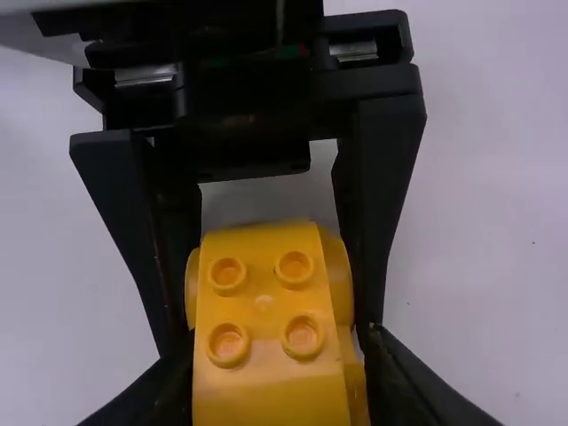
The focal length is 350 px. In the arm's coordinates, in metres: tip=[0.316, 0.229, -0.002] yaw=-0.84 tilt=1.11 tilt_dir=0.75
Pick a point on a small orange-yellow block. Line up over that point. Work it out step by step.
Small orange-yellow block: pixel (269, 287)
Spot straight below the gripper: (287, 344)
Gap right in the image ~ -0.003 m
Gap up in the image ~ 0.008 m
Image right, in the arm's axes = (cos(yaw), sin(yaw)) = (cos(-0.84), sin(-0.84)) = (0.667, -0.745)
Image up, in the arm's axes = (-sin(yaw), cos(yaw)) = (0.745, 0.667)
Move = gap right * image right + gap up * image up = -0.003 * (0.667, -0.745) + 0.008 * (0.745, 0.667) = (0.004, 0.008) m
Target = tip + move = (0.316, 0.229) + (0.004, 0.008) = (0.320, 0.237) m
Length of the move = sqrt(0.004**2 + 0.008**2) = 0.009 m
Lined up already (within 0.02 m)? 0.009 < 0.02, so yes
